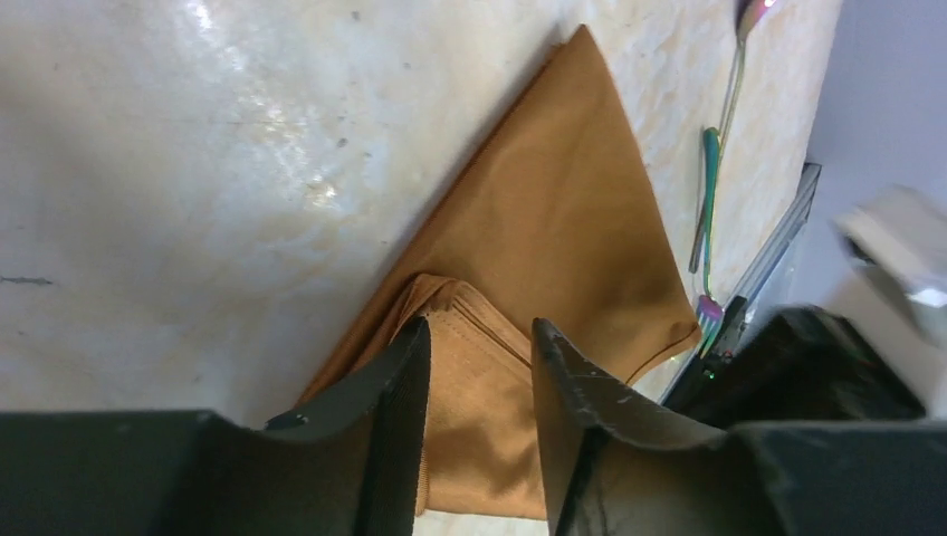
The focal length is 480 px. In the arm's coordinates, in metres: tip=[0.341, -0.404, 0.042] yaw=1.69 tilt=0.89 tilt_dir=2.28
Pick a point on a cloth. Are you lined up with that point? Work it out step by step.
Cloth: pixel (544, 229)
Spot straight below the gripper: (442, 310)
Error right in the picture ≈ 0.057 m
Error up in the picture ≈ 0.013 m
Picture right, in the arm's axes = (cos(yaw), sin(yaw)) = (cos(1.69), sin(1.69)) = (-0.119, 0.993)
Picture up, in the arm's axes = (-sin(yaw), cos(yaw)) = (-0.993, -0.119)
Move = error right × picture right + error up × picture up = 0.057 × (-0.119, 0.993) + 0.013 × (-0.993, -0.119) = (-0.020, 0.055) m
New position = tip + move = (0.341, -0.404) + (-0.020, 0.055) = (0.321, -0.349) m
Length of the move = √((-0.020)² + 0.055²) = 0.059 m
Lined up (within 0.02 m)? 0.059 ≥ 0.02, so no
